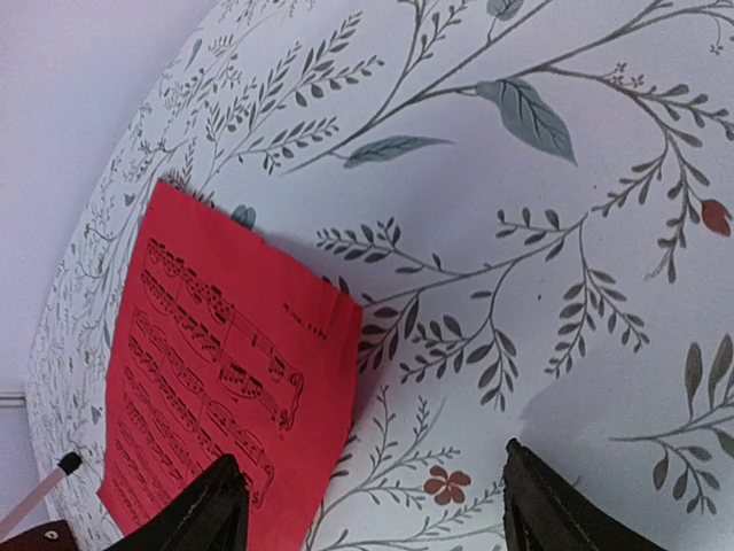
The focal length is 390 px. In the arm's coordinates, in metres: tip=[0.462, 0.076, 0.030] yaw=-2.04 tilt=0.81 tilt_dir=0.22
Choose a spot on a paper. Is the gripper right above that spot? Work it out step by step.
Paper: at (233, 361)
Spot straight below the gripper: (416, 450)
Error right in the picture ≈ -0.088 m
Error up in the picture ≈ 0.026 m
Picture right, in the arm's axes = (cos(yaw), sin(yaw)) = (cos(-2.04), sin(-2.04)) = (-0.452, -0.892)
Picture up, in the arm's axes = (-sin(yaw), cos(yaw)) = (0.892, -0.452)
Move = error right × picture right + error up × picture up = -0.088 × (-0.452, -0.892) + 0.026 × (0.892, -0.452) = (0.063, 0.067) m
New position = tip + move = (0.462, 0.076) + (0.063, 0.067) = (0.525, 0.143) m
Length of the move = √(0.063² + 0.067²) = 0.092 m
Lined up (within 0.02 m)? 0.092 ≥ 0.02, so no
